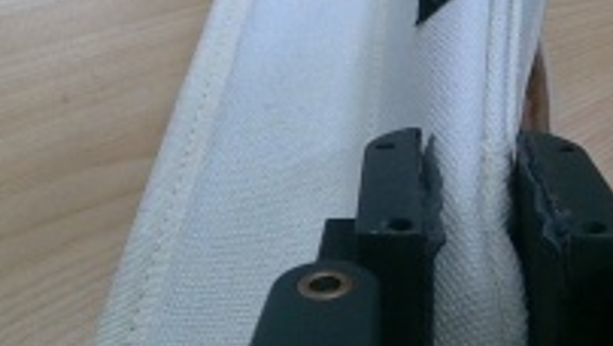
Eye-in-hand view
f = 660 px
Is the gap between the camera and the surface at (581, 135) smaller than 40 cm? yes
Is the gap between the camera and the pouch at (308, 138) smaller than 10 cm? no
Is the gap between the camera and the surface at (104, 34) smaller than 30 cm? yes
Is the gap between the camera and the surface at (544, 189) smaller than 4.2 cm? no
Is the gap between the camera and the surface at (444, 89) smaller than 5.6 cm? no
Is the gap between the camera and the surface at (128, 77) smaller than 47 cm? yes
